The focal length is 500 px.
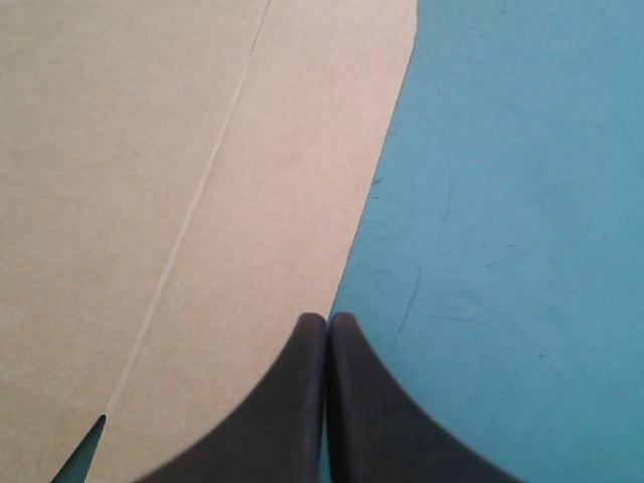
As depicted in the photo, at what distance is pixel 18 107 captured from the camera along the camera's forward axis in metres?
0.316

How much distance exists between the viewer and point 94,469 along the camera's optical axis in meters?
0.266

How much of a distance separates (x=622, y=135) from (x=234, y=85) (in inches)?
9.66

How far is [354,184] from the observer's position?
305 millimetres

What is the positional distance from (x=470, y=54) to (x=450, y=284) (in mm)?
151

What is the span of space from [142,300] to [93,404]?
6.0 cm

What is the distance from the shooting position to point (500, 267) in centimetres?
29.5

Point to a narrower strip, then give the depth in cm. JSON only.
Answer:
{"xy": [284, 191], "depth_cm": 30.4}

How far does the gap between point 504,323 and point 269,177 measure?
6.42 inches

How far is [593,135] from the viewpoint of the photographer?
0.313m

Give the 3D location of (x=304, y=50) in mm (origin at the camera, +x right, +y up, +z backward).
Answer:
(-11, 110, -326)

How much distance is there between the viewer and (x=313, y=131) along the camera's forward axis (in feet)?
1.029

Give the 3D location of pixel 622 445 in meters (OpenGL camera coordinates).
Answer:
(0.164, -0.124, -0.272)

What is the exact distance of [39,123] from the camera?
12.34 inches

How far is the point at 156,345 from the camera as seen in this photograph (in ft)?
0.926
